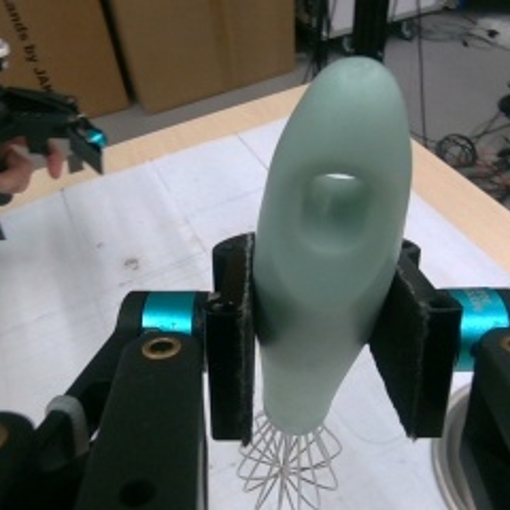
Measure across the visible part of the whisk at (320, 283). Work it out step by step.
Real size: about 2.5 cm
Opposite edges: (254, 272), (383, 295)
Size in the image = sqrt((383 - 254)^2 + (295 - 272)^2) = 131 px
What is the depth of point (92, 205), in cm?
58.2
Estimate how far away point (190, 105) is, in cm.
203.5
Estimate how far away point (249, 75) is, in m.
2.10
